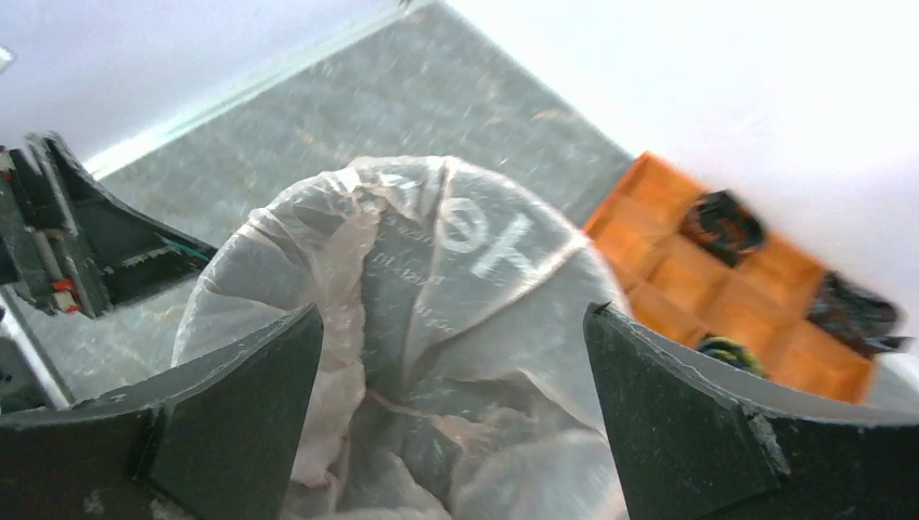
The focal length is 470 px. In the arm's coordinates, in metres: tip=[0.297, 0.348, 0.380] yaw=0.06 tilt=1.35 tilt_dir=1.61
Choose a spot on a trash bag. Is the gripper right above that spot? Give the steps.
Trash bag: pixel (451, 276)
Going straight down, the gripper lands at: (419, 437)
Error right in the image ≈ 0.014 m
Error up in the image ≈ 0.085 m
Image right, in the arm's axes = (cos(yaw), sin(yaw)) = (cos(0.06), sin(0.06)) = (0.998, 0.060)
Image up, in the arm's axes = (-sin(yaw), cos(yaw)) = (-0.060, 0.998)
Move = error right · image right + error up · image up = 0.014 · (0.998, 0.060) + 0.085 · (-0.060, 0.998) = (0.009, 0.086) m
Goal = tip + move = (0.297, 0.348) + (0.009, 0.086) = (0.306, 0.434) m
Length of the move = √(0.009² + 0.086²) = 0.086 m
Lined up (within 0.02 m)? 0.086 ≥ 0.02, so no
